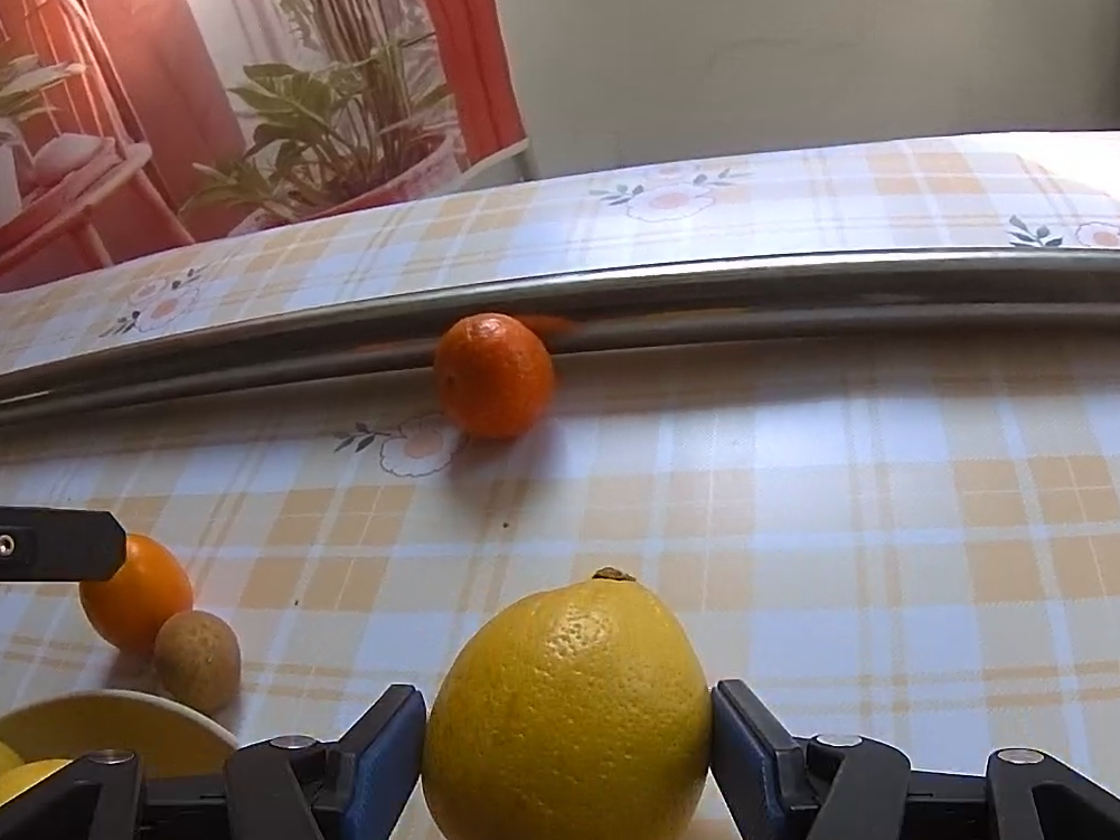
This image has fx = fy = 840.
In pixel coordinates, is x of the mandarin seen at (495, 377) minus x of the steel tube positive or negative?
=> Negative.
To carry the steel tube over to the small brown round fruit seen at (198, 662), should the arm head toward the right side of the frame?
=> No.
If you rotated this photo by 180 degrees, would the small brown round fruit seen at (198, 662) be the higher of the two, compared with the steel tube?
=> Yes.
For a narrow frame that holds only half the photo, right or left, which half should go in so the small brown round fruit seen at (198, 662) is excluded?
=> Right.
